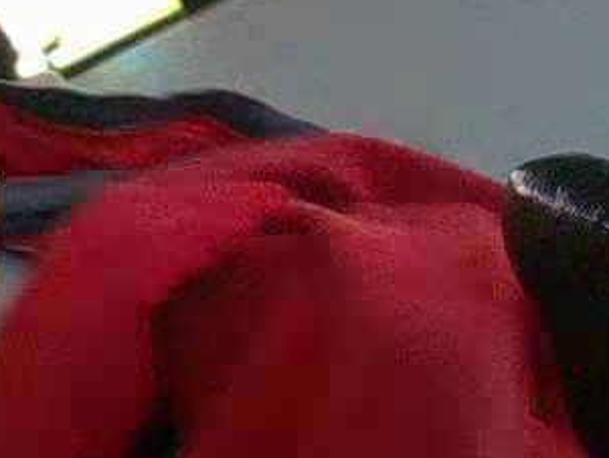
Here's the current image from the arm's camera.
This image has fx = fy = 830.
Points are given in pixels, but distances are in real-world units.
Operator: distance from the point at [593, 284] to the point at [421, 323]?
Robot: Best guess: 0.022 m.
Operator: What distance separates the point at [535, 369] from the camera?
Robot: Roughly 0.103 m.
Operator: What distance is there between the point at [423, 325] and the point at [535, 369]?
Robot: That's roughly 0.014 m.
